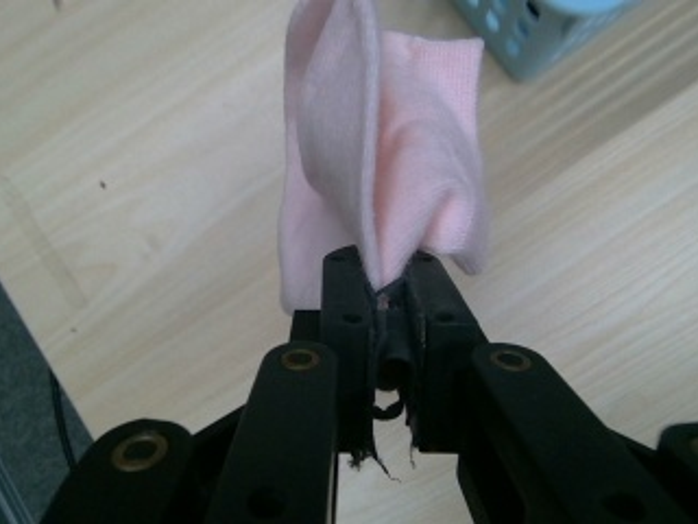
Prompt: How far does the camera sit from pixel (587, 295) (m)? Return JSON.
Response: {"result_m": 0.233}

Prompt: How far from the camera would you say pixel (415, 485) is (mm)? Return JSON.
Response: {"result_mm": 236}

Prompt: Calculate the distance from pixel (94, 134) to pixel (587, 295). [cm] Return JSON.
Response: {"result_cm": 26.8}

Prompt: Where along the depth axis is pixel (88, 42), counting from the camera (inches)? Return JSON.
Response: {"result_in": 9.9}

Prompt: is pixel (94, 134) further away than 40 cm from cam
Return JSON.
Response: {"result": false}

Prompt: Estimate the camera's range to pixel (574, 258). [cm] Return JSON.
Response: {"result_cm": 23.4}

